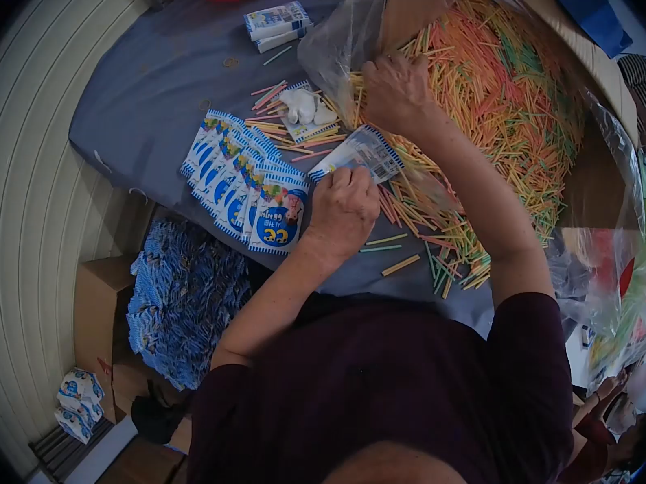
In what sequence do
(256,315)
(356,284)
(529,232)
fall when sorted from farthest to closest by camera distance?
(356,284)
(256,315)
(529,232)

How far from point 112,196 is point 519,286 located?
1.04 meters

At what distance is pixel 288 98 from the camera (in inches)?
13.14

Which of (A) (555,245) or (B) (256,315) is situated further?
(A) (555,245)

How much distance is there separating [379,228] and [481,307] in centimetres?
23.4

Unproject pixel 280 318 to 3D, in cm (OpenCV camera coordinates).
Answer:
(-5.3, 9.5, 29.9)

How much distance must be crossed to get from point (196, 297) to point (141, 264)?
0.576 ft

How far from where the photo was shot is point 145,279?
1.695ft

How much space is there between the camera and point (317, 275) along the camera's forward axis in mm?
293

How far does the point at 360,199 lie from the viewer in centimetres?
26.8

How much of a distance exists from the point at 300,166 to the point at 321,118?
79 mm

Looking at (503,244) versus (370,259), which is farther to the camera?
(370,259)

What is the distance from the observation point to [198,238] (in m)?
0.53

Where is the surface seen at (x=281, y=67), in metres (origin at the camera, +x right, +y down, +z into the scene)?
(-0.071, -0.293, 0.344)

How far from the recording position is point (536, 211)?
35.1 centimetres

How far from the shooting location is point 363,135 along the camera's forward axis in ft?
1.09

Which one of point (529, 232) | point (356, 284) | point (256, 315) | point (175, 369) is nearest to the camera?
point (529, 232)

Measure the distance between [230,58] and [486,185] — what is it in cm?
45.7

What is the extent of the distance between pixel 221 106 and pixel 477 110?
0.44m

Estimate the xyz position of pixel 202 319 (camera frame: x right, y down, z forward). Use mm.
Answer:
(-292, 186, 537)

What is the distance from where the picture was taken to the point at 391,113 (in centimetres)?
27.2

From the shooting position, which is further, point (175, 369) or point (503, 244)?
point (175, 369)

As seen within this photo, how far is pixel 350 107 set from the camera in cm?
32.1
